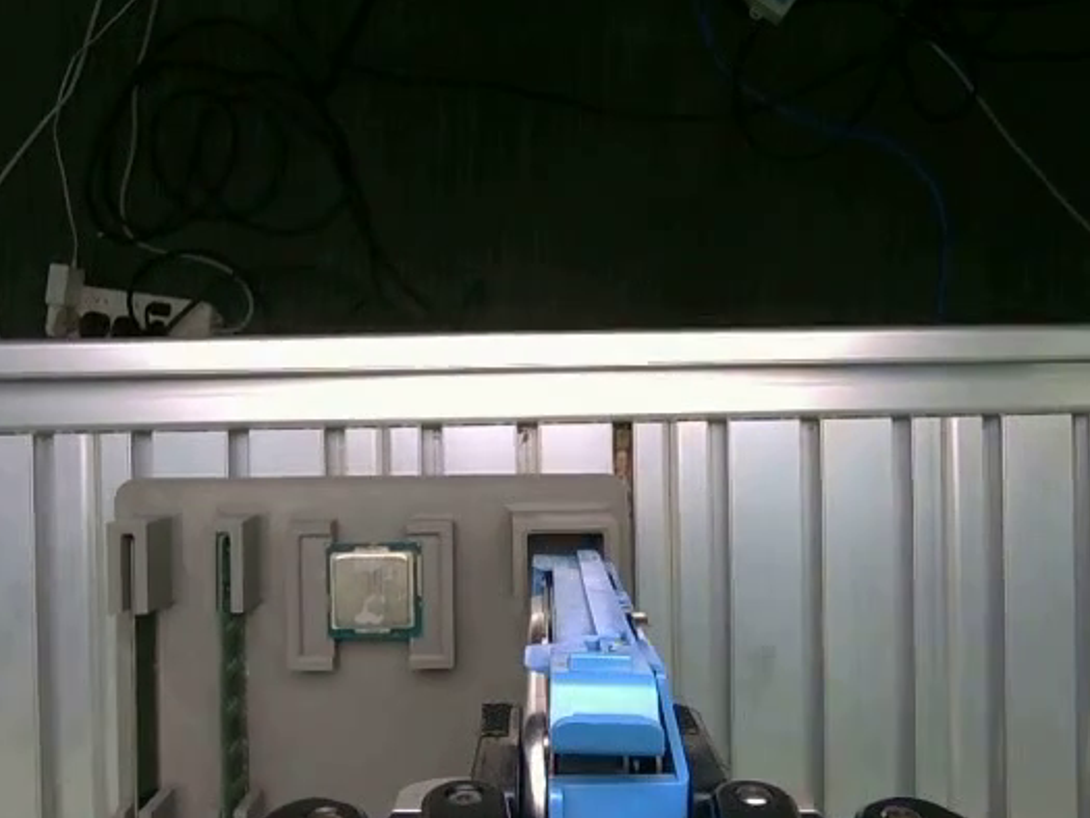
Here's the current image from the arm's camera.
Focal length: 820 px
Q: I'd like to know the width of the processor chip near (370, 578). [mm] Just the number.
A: 36
